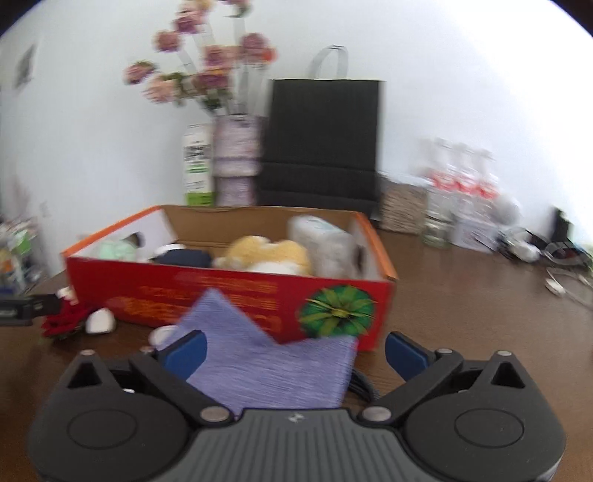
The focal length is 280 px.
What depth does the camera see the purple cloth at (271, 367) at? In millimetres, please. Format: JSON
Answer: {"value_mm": 178}
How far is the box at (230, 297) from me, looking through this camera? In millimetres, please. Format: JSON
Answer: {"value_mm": 210}
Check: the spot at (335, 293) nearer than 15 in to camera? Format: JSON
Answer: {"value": true}
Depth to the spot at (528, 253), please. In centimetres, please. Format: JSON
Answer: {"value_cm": 45.0}
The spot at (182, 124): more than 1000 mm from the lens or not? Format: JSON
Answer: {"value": false}
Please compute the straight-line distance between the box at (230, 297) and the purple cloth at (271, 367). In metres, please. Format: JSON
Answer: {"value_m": 0.065}
